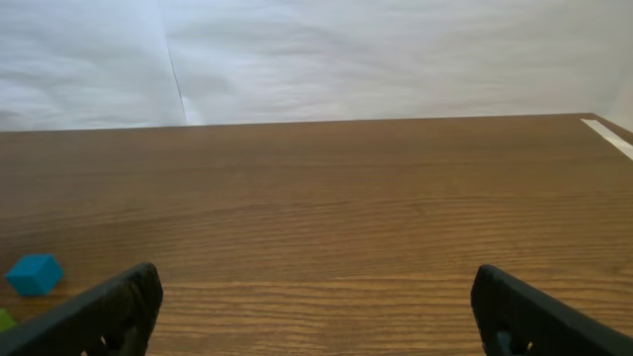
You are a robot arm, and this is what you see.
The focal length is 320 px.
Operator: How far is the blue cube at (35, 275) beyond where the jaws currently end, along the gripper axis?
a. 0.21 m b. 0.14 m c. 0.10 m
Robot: b
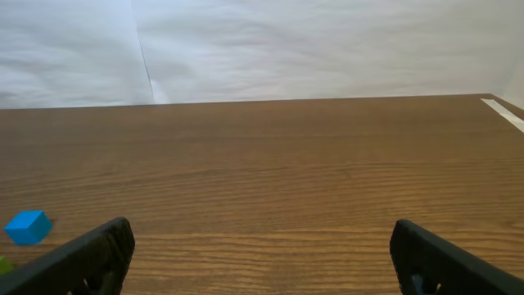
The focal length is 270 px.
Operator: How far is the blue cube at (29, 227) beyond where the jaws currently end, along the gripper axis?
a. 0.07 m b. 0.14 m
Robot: b
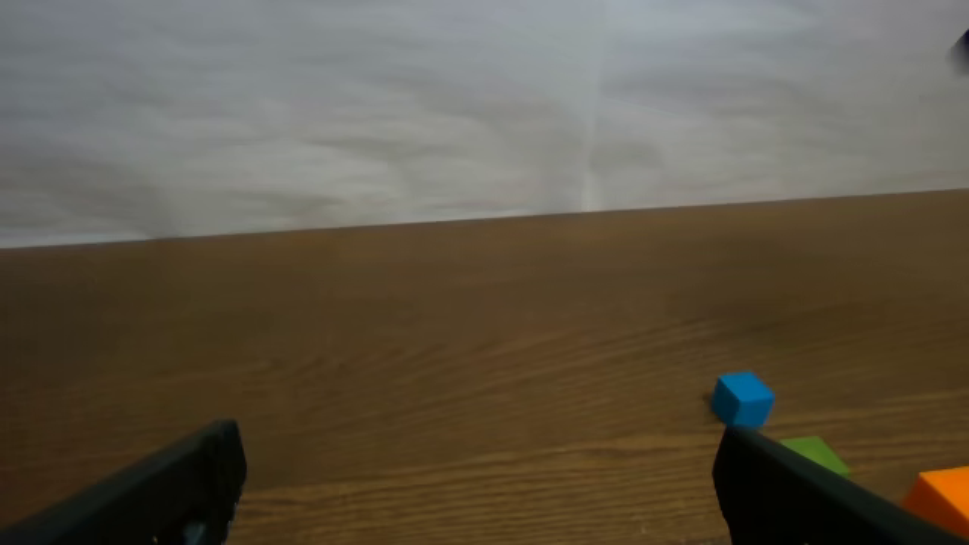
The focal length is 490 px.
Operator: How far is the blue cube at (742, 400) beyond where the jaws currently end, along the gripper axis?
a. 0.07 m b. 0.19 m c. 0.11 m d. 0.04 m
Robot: b
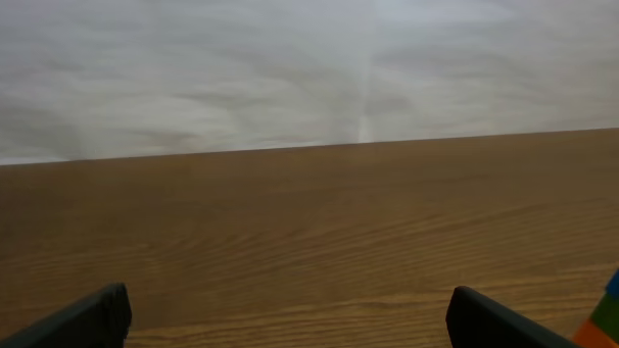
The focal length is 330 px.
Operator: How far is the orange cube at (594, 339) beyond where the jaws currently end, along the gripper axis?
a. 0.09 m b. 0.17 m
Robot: a
